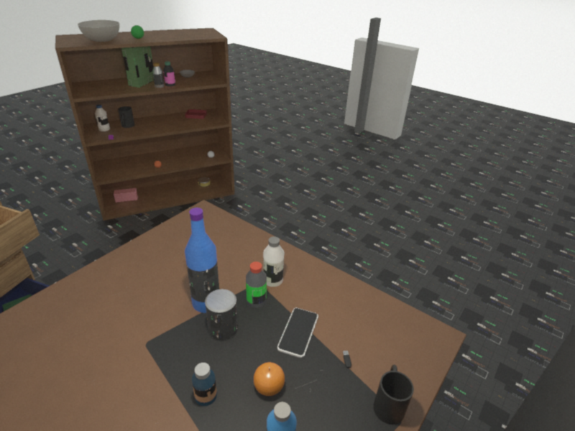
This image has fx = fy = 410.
Prompt: What distance separates the bottle at pixel (274, 262) from the camera (cm)?
Response: Roughly 111.3 centimetres from the viewpoint.

Prompt: How far away does the can at pixel (221, 314) sit from the point where this was shot (cm)?
Response: It's roughly 95.0 centimetres from the lens.

Prompt: i need the depth for the mug at pixel (397, 390)
[cm]
Response: Close to 88.2 centimetres.

